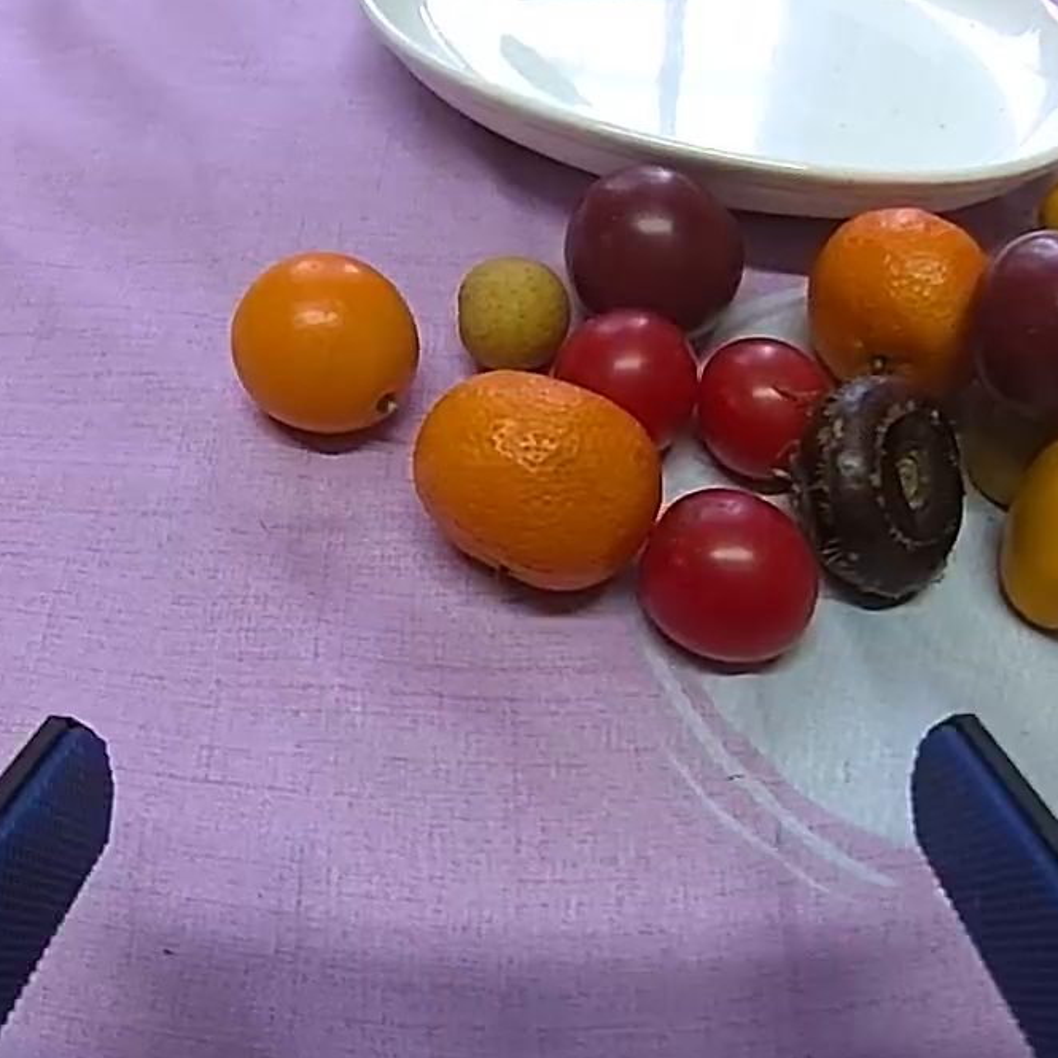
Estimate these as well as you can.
A tray lid slides in from the camera's right side. Which is hidden last: the orange fruit at x=544, y=481 or the small red tomato at x=723, y=567? Format: JSON
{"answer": "the orange fruit"}
After mirroring the image left-to-right, would the orange fruit at x=544, y=481 sit to the left or right of the small red tomato at x=723, y=567? Format: JSON
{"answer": "right"}
If this photo were printed across a two-page spread, which page would the white plate at x=793, y=43 be on, right or left? Format: JSON
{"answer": "right"}
